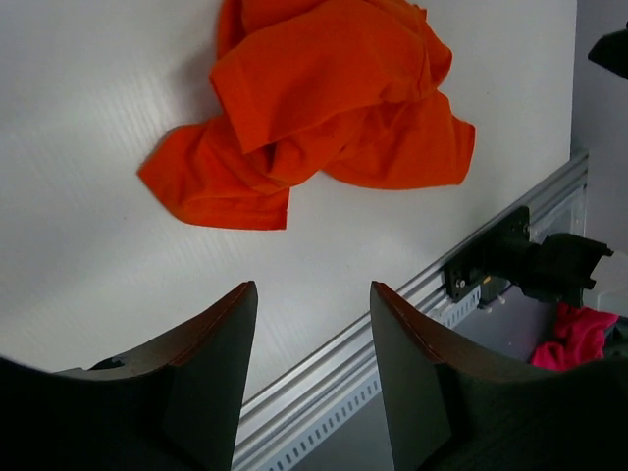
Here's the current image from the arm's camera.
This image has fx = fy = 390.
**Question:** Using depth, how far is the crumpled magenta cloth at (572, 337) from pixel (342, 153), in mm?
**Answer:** ~727 mm

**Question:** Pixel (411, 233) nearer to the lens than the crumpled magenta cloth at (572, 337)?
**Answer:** yep

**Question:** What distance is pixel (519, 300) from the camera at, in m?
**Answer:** ~0.688 m

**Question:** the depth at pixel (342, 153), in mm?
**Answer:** ~350 mm

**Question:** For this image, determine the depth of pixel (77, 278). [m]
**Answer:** ~0.283 m

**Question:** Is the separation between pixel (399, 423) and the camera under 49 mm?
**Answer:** nope

